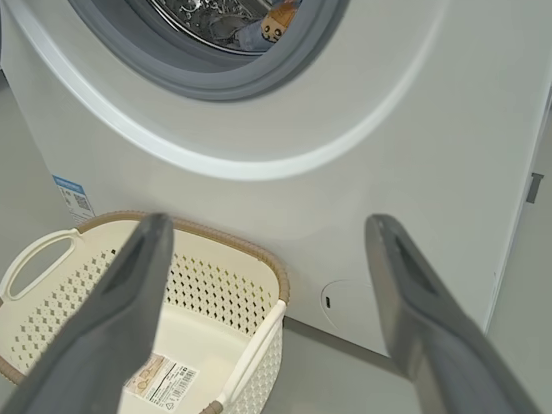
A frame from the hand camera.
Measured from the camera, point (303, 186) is 45.7cm away.
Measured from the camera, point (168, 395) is 55.1cm away.
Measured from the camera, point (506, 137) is 34.4cm away.
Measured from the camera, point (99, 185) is 62.2cm away.
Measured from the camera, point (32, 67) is 55.4cm away.
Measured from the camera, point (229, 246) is 54.7cm away.
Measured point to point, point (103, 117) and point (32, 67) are 10.6cm apart.
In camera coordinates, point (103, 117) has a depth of 54.5cm.
